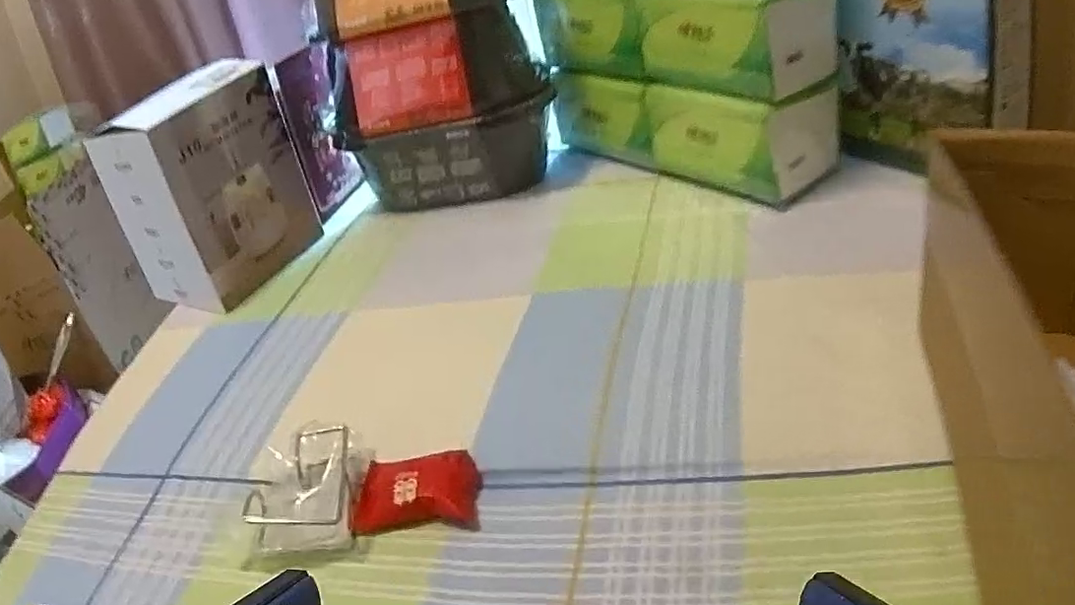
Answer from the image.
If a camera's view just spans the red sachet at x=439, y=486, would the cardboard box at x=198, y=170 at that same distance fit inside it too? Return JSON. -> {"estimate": "no"}
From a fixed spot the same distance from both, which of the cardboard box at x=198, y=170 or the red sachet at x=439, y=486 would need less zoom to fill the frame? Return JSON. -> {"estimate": "the cardboard box"}
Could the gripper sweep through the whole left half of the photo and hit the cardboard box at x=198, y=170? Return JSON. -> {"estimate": "yes"}
